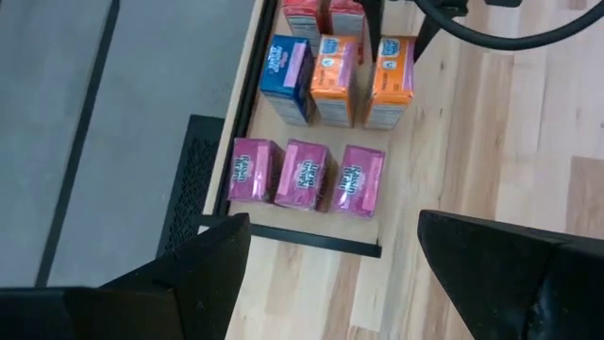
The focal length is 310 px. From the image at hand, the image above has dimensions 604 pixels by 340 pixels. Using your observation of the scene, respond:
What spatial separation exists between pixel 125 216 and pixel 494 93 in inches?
61.71

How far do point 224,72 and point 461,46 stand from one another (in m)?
1.246

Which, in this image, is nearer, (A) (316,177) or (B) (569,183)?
(A) (316,177)

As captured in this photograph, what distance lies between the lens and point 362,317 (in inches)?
17.64

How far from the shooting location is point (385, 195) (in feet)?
1.546

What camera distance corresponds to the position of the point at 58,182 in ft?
5.110

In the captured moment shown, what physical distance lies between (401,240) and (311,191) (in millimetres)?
202

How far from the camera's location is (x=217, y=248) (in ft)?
0.259

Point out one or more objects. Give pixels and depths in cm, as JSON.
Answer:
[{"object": "blue carton", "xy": [286, 64], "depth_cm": 35.8}, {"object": "orange carton", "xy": [335, 66], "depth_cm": 34.7}, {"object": "shelf", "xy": [311, 242], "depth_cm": 47.1}, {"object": "magenta cartons", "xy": [307, 175], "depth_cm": 33.5}, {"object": "red cartons", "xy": [347, 19], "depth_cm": 37.9}]

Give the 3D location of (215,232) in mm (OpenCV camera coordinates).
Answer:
(-26, 17, 88)

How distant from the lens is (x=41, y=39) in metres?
1.738

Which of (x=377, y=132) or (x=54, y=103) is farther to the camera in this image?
(x=54, y=103)

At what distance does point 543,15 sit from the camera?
472 millimetres

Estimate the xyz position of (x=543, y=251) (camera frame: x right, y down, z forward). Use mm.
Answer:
(49, 16, 62)

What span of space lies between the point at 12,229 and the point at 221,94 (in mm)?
1283

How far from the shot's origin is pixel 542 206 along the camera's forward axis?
428mm

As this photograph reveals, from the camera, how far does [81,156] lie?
156.8cm
